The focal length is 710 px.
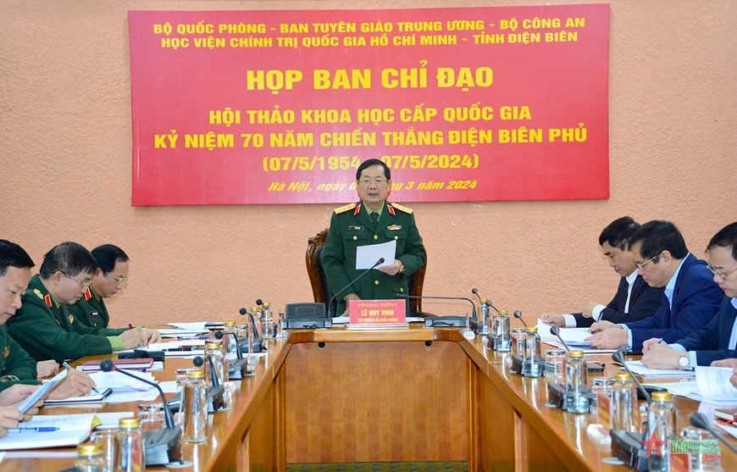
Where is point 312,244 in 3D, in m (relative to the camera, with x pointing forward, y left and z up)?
(3.94, 0.31, -0.05)

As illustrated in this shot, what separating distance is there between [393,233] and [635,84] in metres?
1.96

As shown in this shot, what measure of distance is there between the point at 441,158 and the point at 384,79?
2.02 ft

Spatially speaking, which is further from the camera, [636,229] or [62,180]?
[62,180]

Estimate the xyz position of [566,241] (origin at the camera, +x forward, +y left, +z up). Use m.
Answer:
(4.55, -1.26, -0.03)

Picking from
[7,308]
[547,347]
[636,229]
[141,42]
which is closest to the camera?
[7,308]

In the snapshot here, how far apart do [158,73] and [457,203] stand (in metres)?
2.04

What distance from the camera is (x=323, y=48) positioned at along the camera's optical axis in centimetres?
444

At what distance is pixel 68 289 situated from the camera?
9.65 feet

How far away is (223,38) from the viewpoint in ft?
14.5

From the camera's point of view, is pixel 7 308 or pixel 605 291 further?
pixel 605 291

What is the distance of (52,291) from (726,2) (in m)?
4.28

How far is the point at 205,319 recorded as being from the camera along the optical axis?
4523mm

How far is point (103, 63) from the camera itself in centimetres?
448

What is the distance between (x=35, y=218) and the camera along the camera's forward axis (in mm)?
4508

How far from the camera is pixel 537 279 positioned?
456 cm

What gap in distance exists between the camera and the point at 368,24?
4430 mm

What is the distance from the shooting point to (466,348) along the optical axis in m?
2.87

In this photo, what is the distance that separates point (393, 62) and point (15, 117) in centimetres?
240

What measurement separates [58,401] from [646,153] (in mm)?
3864

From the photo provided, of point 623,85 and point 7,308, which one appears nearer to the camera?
point 7,308

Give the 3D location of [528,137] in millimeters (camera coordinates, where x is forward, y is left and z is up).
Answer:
(4445, -998, 614)

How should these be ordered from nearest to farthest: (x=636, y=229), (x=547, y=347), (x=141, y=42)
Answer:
1. (x=547, y=347)
2. (x=636, y=229)
3. (x=141, y=42)
